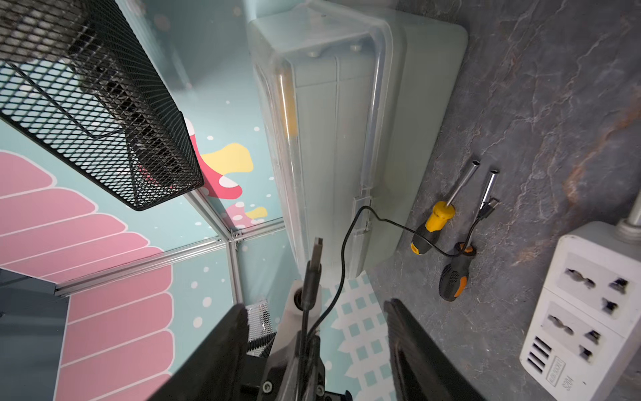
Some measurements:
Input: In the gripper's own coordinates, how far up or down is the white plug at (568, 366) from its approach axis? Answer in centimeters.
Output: 12.3 down
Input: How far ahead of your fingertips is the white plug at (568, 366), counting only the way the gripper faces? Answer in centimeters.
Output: 5.1
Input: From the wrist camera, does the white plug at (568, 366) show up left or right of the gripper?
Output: right
